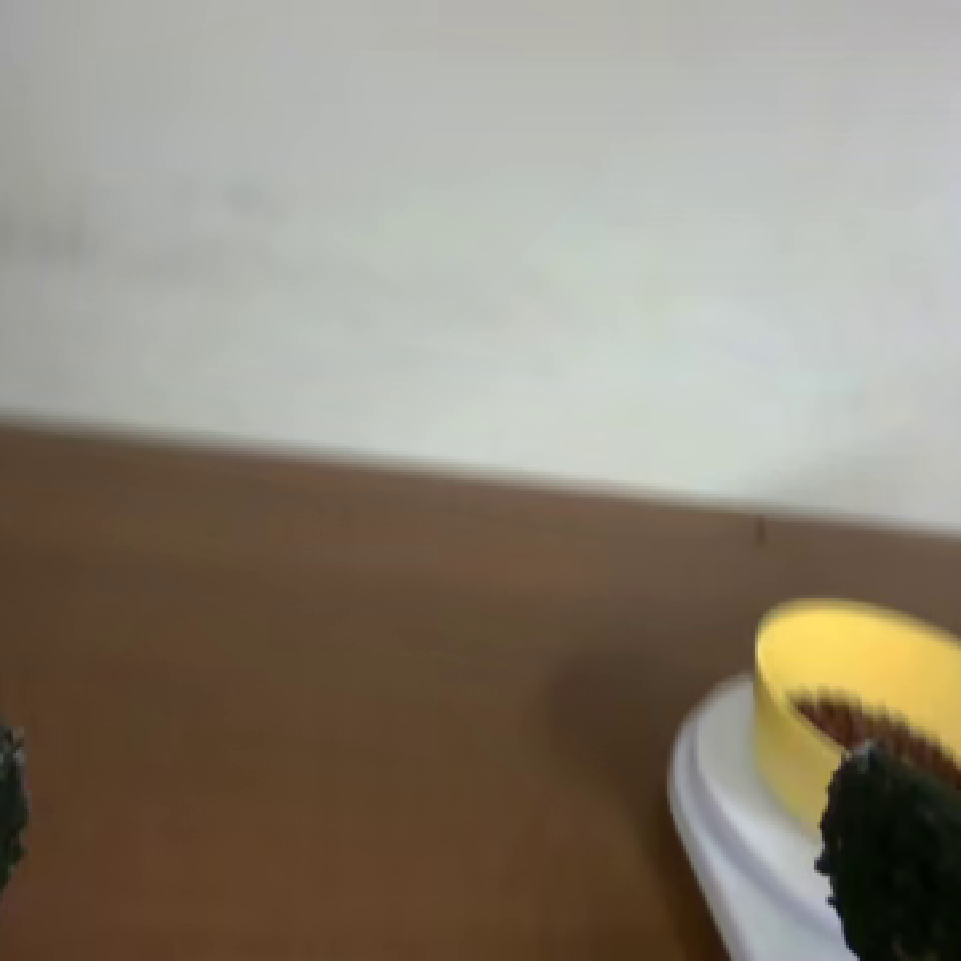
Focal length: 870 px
### Tell me the sideways offset of the yellow bowl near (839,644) relative to the end effector. (in cm)
17.8 centimetres to the right

### Would the yellow bowl remain out ahead of the end effector after it moves 50 centimetres forward? True or false?
False

